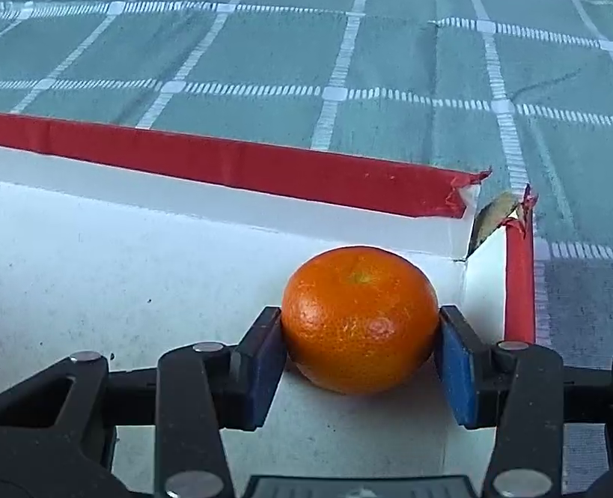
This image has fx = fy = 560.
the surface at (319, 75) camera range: 11.9 in
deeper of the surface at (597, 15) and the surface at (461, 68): the surface at (597, 15)
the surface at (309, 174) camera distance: 7.6 in
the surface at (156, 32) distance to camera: 13.8 in
